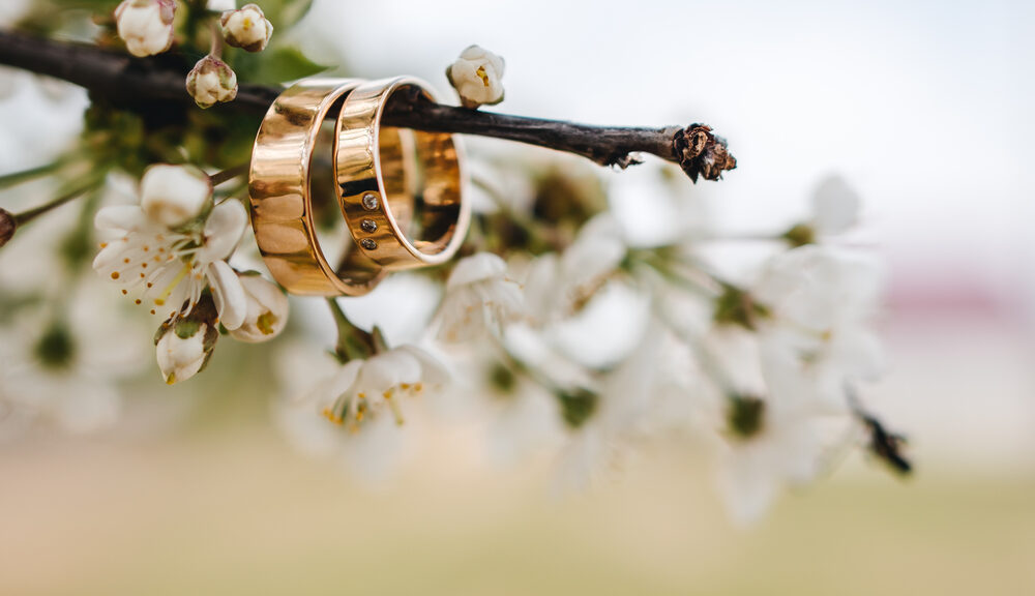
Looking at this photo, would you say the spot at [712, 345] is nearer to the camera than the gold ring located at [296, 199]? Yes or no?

no

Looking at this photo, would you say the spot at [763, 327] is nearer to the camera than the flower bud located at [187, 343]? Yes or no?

no

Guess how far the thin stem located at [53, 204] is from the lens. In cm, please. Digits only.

10

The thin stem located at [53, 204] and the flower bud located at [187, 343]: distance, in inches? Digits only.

1

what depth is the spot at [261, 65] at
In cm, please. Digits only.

10

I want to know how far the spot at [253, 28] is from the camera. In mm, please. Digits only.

90

